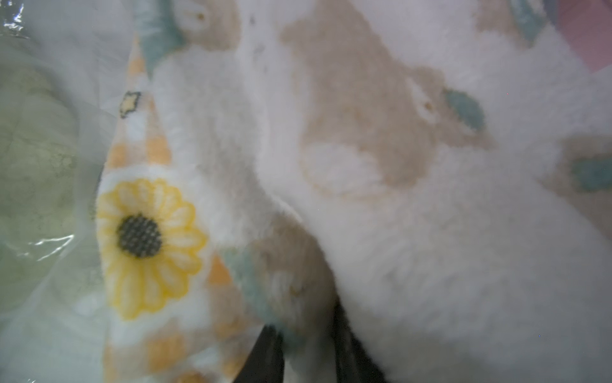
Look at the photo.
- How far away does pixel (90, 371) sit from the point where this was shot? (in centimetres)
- 19.3 cm
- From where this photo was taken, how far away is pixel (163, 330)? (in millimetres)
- 83 mm
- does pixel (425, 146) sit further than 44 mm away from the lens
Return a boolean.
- true
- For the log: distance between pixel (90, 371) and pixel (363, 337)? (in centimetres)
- 27.0 cm
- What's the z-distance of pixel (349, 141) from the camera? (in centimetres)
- 6.3 cm
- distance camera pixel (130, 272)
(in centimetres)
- 8.6 cm
